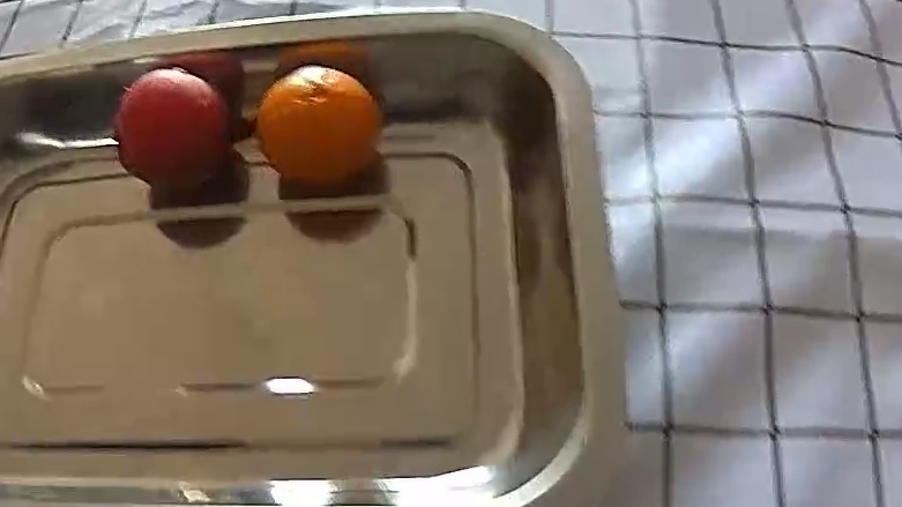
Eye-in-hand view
Query: Which piece, left or right, would the orange at 319,120 land in if the picture were sliced top to bottom at a point between the fruit at 171,116 and the orange at 319,120?
Result: right
Query: Would a leftward swipe starting at the orange at 319,120, as seen by the camera, head toward the fruit at 171,116?
Result: yes
